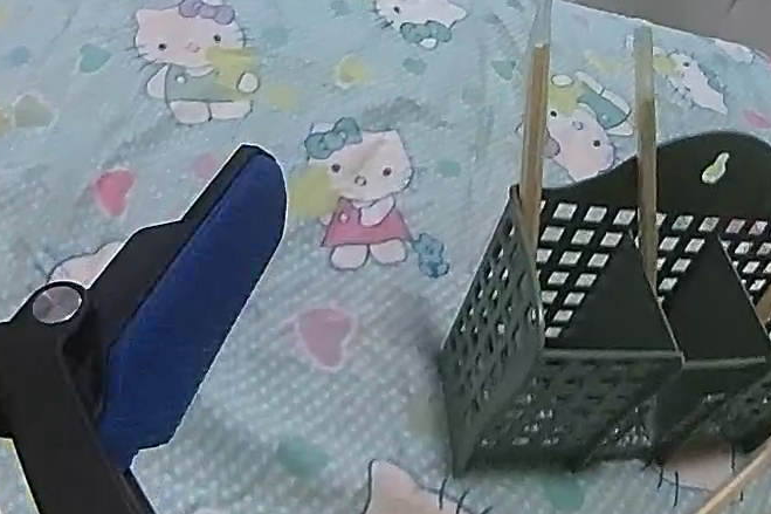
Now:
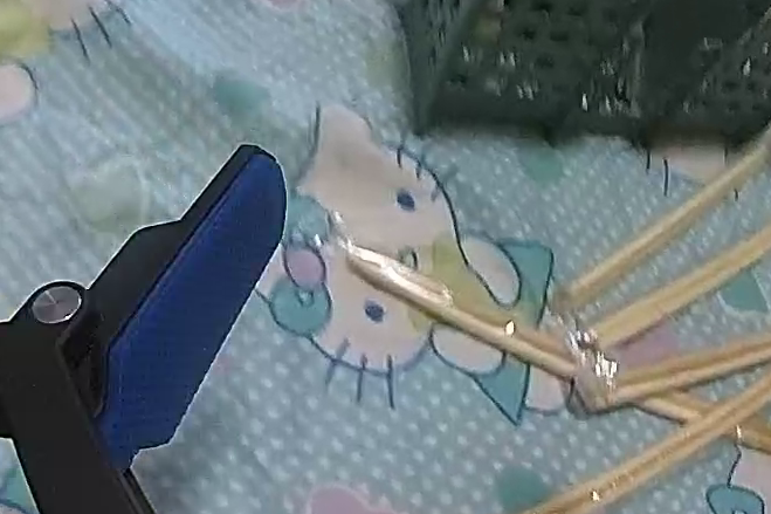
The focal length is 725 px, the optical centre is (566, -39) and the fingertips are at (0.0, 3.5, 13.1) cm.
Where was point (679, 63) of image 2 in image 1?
[687, 408]
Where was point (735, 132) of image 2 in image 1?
[743, 438]
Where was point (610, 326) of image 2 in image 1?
out of view
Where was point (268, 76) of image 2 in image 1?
[323, 436]
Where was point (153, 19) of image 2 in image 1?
[217, 388]
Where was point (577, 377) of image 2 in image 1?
out of view
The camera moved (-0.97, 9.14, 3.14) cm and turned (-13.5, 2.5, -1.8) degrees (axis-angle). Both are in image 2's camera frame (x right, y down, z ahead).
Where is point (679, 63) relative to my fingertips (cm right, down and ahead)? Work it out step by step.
In image 1: (687, 408)
Lens distortion: too large to triangulate
Depth ≈ 28.5 cm
Right of the camera = (x − centre x) × depth ÷ focal length = (679 − 566) × 28.5 ÷ 725 = 4.4 cm
Down from the camera = (y − centre y) × depth ÷ focal length = (63 − (-39)) × 28.5 ÷ 725 = 4.0 cm
Offset = (right, down, depth) − fingertips = (4.4, 4.0, 28.5) − (0.0, 3.5, 13.1) = (4.4, 0.5, 15.4) cm
If I closed now, would that point be between the fingertips? no
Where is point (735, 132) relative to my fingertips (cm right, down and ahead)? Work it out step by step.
In image 1: (743, 438)
Lens distortion: too large to triangulate
Depth ≈ 33.2 cm
Right of the camera ≈ 8.0 cm
Down from the camera ≈ 8.2 cm
Offset = (right, down, depth) − fingertips = (8.0, 8.2, 33.2) − (0.0, 3.5, 13.1) = (8.0, 4.7, 20.1) cm
If I closed now, would that point be between the fingertips? no
